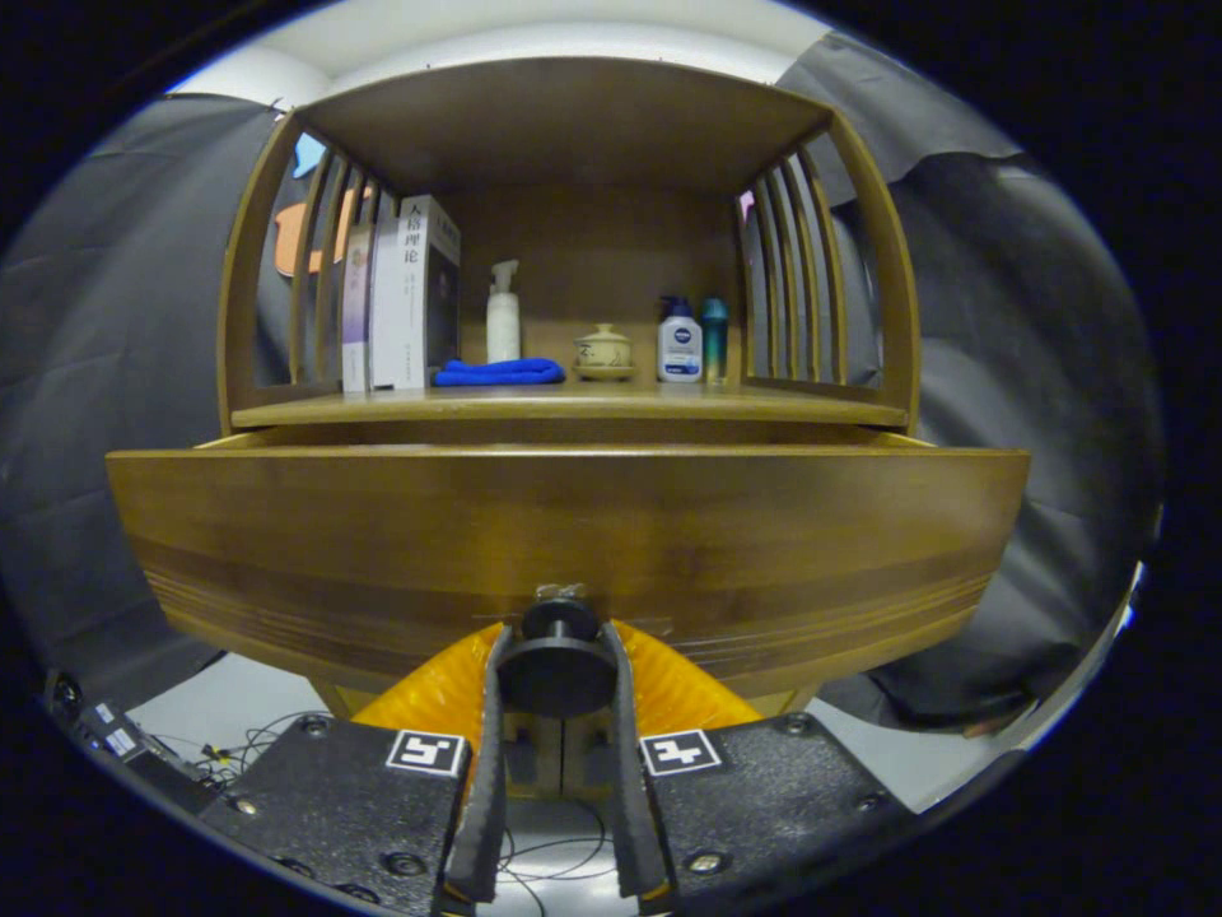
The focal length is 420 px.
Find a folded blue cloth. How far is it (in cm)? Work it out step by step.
Pixel: (499, 372)
Edges: (435, 374), (563, 370)
Size in pixels = √((563 - 435)² + (374 - 370)²) = 128 px
Real size ≈ 14.1 cm
Distance from the camera = focal length · real size / size in pixels = 420 · 14.1 / 128 = 46.3 cm
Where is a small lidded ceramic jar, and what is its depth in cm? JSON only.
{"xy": [602, 352], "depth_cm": 49.6}
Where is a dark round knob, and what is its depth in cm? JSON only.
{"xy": [560, 662], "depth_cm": 10.1}
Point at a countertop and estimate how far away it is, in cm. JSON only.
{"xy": [819, 405], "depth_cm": 25.8}
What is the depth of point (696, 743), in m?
0.062
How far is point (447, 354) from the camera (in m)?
0.505
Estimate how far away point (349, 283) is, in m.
0.388
